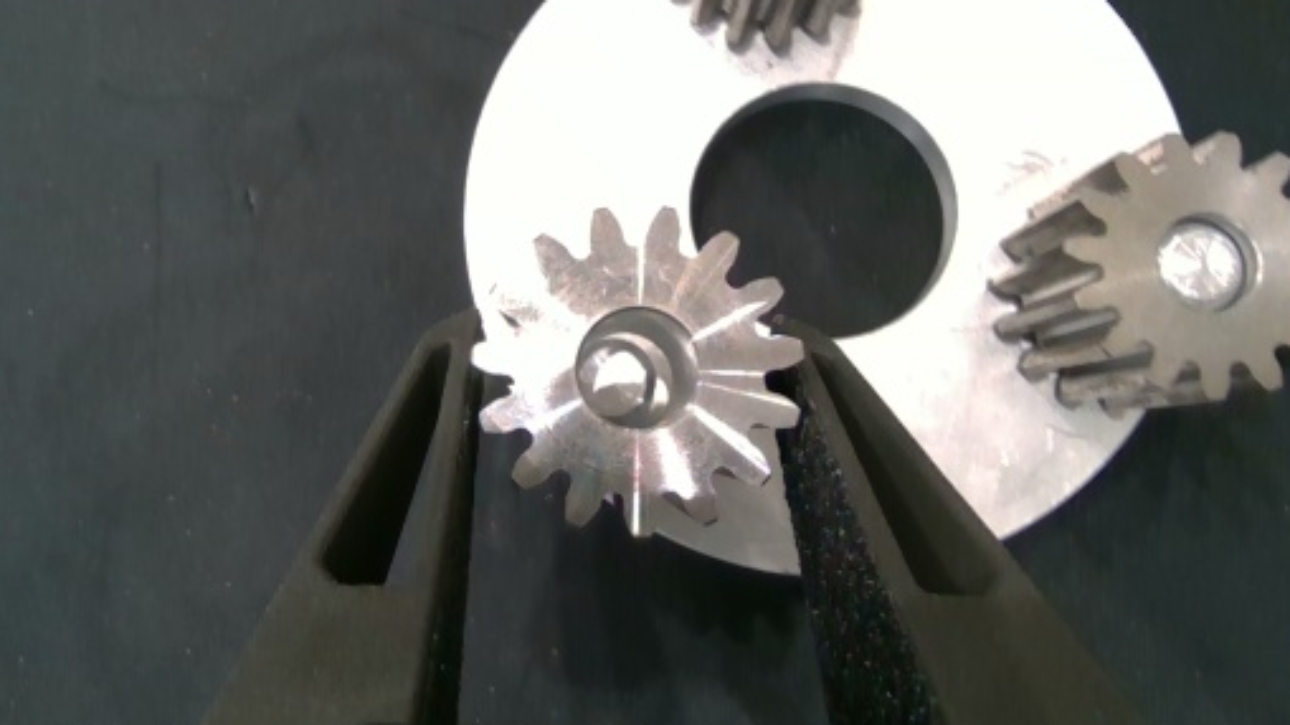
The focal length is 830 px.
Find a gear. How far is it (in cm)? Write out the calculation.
Position in the image: (1167, 287)
Opposite edges: (1156, 142), (1188, 401)
Size in pixels = √((1188 − 1156)² + (401 − 142)²) = 261 px
Real size ≈ 4.1 cm
Distance from the camera = focal length × real size / size in pixels = 830 × 4.1 / 261 = 13.0 cm
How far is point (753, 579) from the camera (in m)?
0.161
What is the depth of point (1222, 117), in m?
0.164
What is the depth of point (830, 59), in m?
0.162
